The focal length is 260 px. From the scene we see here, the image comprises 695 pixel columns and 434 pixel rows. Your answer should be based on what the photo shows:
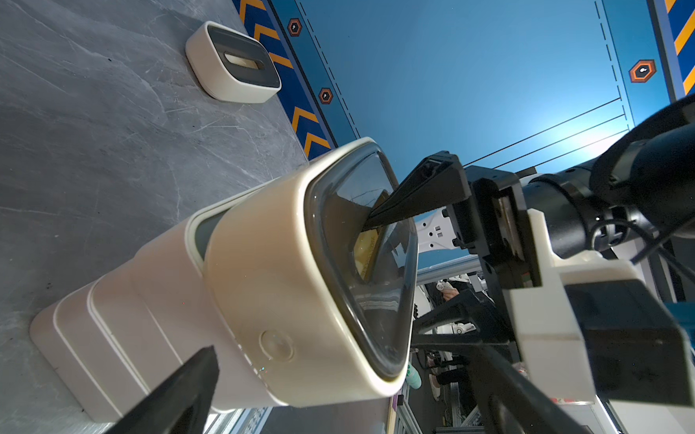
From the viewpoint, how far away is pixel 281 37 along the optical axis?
766 mm

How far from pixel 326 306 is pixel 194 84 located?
21.46 inches

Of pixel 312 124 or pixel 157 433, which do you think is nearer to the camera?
pixel 157 433

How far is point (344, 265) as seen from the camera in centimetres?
12.6

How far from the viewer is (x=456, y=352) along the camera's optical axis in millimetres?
199

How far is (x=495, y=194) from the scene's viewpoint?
0.17 meters

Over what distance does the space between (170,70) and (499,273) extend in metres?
0.56

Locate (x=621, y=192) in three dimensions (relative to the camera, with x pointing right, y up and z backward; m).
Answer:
(0.164, 0.014, -0.158)

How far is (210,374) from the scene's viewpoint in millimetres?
91

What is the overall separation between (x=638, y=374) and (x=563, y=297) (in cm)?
3.0

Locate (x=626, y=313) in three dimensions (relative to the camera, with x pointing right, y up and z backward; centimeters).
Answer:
(10.1, -3.3, -9.7)

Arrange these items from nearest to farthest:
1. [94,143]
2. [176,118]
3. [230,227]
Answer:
[230,227], [94,143], [176,118]

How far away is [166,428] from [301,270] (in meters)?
0.06

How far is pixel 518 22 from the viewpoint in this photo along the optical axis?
58.5 cm

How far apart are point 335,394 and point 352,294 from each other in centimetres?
4.5

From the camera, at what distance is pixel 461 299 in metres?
0.23

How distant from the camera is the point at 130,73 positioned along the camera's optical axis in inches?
15.35

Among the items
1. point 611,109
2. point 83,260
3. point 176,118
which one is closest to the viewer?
point 83,260

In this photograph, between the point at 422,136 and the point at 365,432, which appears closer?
the point at 365,432

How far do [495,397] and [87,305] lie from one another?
25.6 centimetres

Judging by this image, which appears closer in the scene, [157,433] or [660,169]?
[157,433]

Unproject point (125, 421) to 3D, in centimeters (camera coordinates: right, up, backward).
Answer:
(-5.3, -4.6, -6.4)

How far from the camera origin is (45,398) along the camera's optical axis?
0.23m
